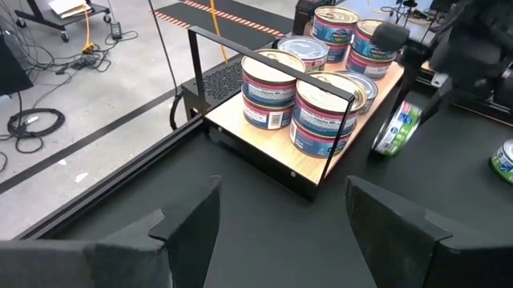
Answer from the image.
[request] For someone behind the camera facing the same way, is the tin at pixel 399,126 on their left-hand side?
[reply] No
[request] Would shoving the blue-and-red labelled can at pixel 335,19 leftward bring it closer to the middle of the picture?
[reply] Yes
